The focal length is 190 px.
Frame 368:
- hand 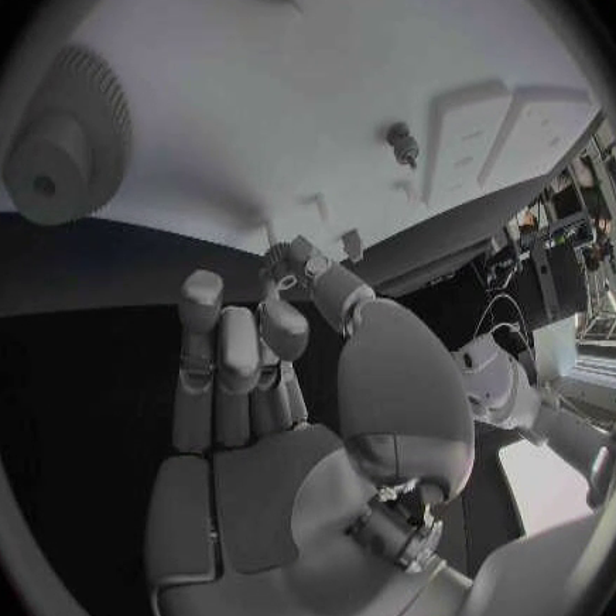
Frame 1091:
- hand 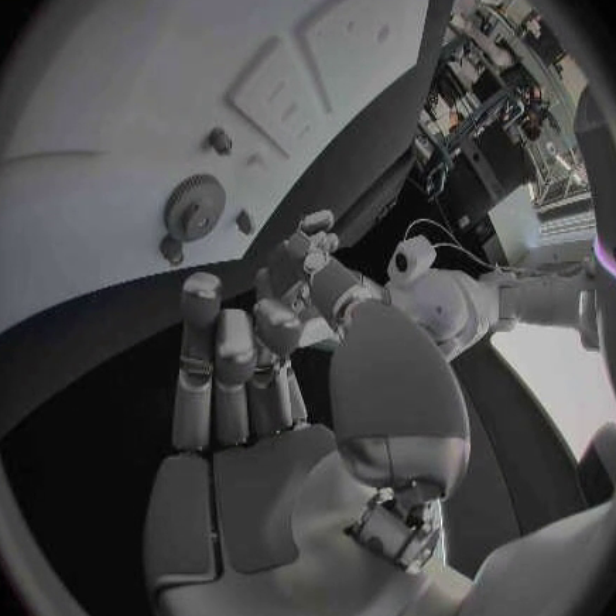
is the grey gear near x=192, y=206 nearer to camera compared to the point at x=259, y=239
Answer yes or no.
Yes
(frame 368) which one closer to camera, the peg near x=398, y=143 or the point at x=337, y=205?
The peg near x=398, y=143 is nearer the lens.
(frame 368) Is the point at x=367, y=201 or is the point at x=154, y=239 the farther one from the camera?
The point at x=367, y=201.
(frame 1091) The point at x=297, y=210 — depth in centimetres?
Close to 36.6 cm.
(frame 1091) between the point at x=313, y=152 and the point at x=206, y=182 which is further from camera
The point at x=313, y=152.
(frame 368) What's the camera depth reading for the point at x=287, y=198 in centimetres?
Roughly 11.9 cm from the viewpoint.
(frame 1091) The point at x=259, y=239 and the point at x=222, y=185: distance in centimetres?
About 18.3 cm.
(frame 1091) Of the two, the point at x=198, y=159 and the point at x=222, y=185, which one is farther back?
The point at x=222, y=185 is farther.
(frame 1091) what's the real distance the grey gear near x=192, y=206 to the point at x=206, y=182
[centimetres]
It's about 2.0 cm.
